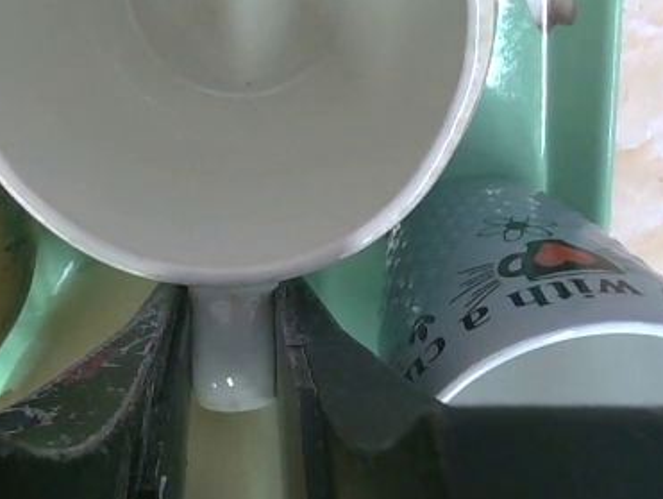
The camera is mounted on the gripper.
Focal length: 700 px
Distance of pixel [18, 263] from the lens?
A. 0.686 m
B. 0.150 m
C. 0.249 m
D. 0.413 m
B.
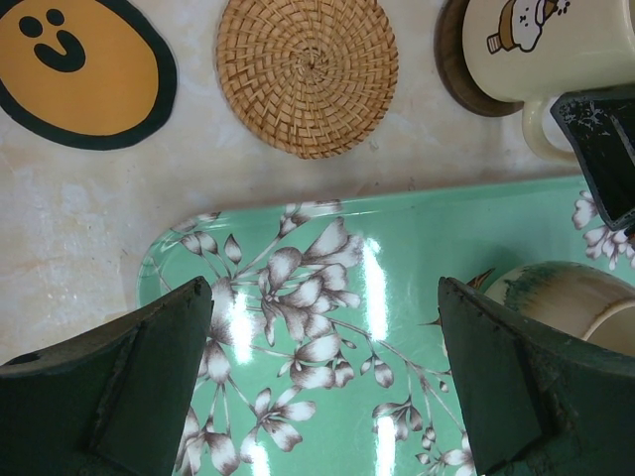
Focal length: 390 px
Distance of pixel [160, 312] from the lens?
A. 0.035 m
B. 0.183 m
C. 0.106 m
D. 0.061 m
C.
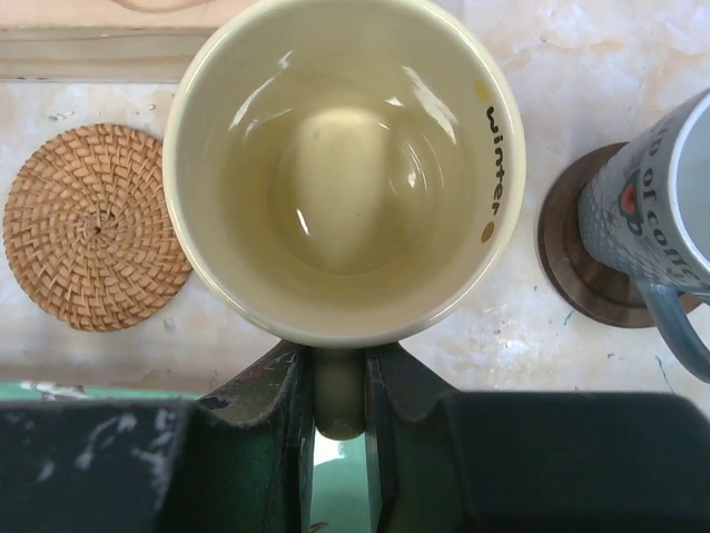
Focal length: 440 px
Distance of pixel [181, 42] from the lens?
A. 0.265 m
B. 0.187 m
B.
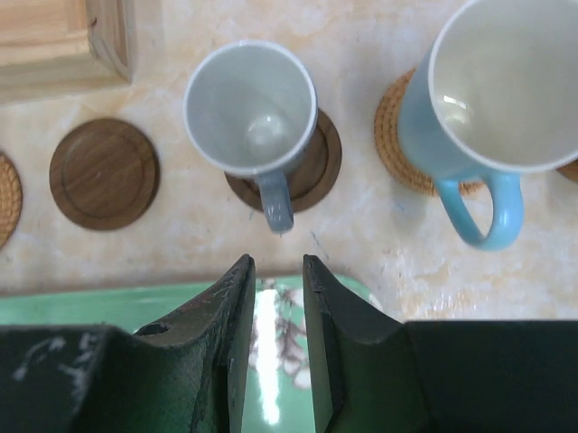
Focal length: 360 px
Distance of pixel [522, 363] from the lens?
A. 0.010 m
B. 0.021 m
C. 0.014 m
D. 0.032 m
D.
